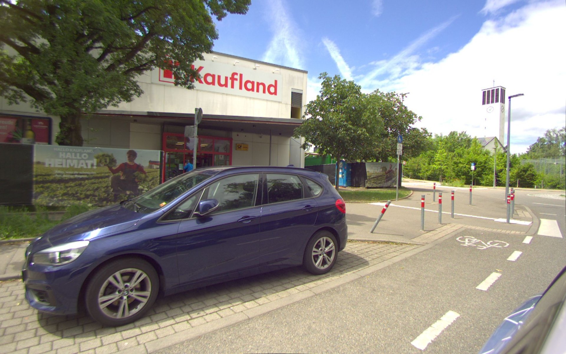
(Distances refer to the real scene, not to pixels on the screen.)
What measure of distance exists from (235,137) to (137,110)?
7529 mm

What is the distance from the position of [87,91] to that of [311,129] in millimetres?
10997

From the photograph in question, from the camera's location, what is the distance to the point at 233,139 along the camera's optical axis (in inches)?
960

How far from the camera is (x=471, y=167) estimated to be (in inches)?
1676

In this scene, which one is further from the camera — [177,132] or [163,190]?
[177,132]

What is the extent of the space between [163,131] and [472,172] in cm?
4209

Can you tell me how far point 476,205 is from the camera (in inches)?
518

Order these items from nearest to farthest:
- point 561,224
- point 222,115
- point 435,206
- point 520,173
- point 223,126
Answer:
point 561,224
point 435,206
point 222,115
point 223,126
point 520,173

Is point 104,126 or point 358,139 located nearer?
point 358,139

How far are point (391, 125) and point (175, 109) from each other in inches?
642

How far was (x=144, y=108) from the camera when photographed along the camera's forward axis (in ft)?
70.6

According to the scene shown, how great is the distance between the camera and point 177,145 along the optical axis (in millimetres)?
25532

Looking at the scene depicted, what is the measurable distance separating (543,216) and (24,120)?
27.3 metres

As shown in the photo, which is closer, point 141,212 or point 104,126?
point 141,212

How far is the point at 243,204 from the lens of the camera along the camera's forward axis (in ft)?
13.7

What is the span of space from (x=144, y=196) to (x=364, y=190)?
16.9 metres

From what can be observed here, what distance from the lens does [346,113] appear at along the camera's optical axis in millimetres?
15051

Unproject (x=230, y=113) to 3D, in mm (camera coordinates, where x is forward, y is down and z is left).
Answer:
(24208, -4779, 4014)

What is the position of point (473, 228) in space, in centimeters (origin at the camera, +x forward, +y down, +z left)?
(807, 146, -536)

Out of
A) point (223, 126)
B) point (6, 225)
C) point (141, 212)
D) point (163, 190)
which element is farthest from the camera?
point (223, 126)

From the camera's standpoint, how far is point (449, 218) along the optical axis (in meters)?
9.61

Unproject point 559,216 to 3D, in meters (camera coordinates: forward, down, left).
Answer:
(10.64, 1.51, -10.18)

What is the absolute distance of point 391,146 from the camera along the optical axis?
20.9 m
